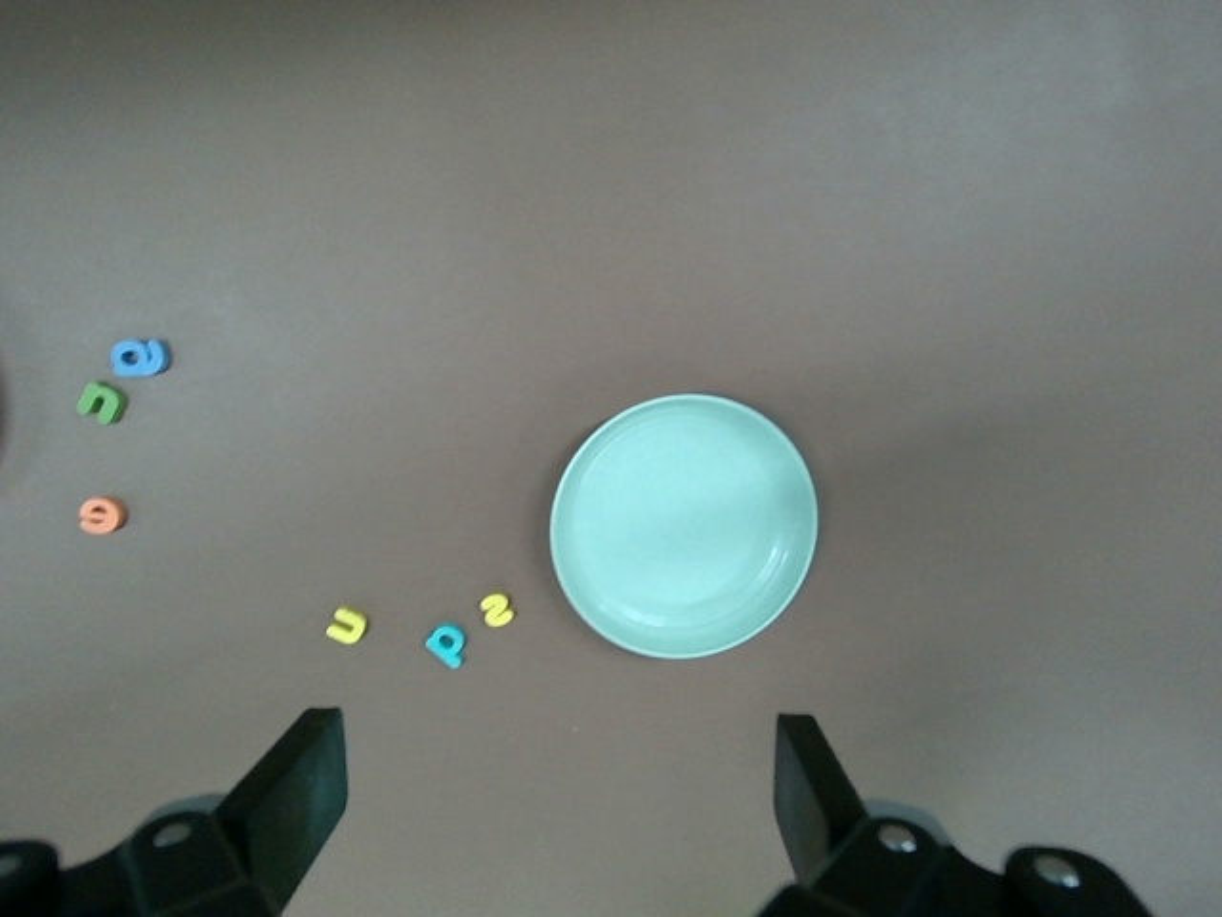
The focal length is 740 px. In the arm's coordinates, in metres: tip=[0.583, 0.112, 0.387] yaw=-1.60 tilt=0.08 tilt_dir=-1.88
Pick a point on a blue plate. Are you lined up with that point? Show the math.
Blue plate: pixel (684, 511)
Spot straight below the gripper: (554, 470)
Offset right in the image ≈ 0.098 m
Offset up in the image ≈ -0.033 m
Image right, in the arm's axes = (cos(yaw), sin(yaw)) = (cos(-1.60), sin(-1.60)) = (-0.029, -1.000)
Image up, in the arm's axes = (-sin(yaw), cos(yaw)) = (1.000, -0.029)
Move = offset right × image right + offset up × image up = 0.098 × (-0.029, -1.000) + (-0.033) × (1.000, -0.029) = (-0.036, -0.097) m
Target = tip + move = (0.583, 0.112) + (-0.036, -0.097) = (0.547, 0.015) m
Distance to move = √((-0.036)² + (-0.097)²) = 0.103 m
Lined up (within 0.02 m)? 0.103 ≥ 0.02, so no
